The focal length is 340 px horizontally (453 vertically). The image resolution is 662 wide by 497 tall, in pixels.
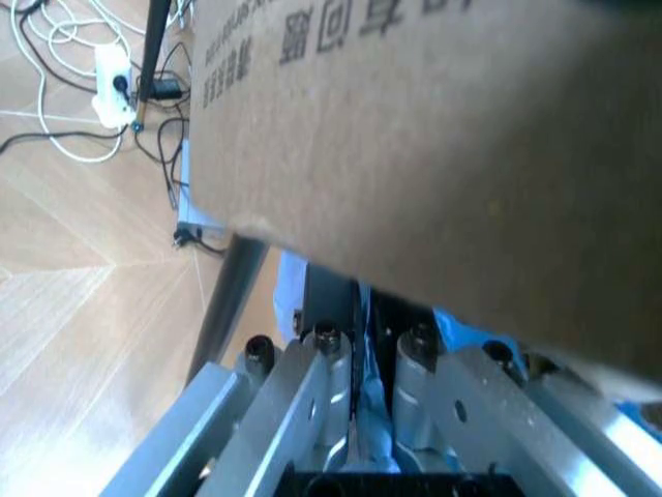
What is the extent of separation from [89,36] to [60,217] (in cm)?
57.8

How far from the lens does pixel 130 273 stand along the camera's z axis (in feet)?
2.848

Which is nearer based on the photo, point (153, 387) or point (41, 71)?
point (153, 387)

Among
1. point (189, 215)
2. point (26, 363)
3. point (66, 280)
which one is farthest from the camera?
point (189, 215)

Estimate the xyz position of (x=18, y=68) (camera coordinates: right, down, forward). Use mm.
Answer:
(-904, -393, 969)

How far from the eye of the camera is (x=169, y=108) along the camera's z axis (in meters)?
1.158

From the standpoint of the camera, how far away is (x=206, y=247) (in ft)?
3.283

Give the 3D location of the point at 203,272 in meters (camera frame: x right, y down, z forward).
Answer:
(-0.362, 0.050, 0.961)

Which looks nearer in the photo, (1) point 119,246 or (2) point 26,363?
(2) point 26,363

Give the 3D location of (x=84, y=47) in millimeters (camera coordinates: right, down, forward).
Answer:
(-815, -504, 1106)

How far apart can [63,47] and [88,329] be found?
0.754m

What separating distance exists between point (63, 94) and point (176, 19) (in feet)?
1.724

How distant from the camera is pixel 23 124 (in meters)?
0.907

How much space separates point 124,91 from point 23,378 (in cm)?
62.5

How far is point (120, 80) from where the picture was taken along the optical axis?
3.151 ft

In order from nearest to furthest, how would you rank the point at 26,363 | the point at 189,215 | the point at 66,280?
the point at 26,363, the point at 66,280, the point at 189,215

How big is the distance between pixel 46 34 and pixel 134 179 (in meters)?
0.488

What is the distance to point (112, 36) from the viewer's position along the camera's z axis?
1.180 metres

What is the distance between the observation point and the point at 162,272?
0.908 metres

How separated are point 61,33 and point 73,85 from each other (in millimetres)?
181

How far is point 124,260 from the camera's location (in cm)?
87.7

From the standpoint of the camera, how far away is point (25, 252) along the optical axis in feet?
2.566

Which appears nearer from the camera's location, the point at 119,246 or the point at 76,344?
the point at 76,344
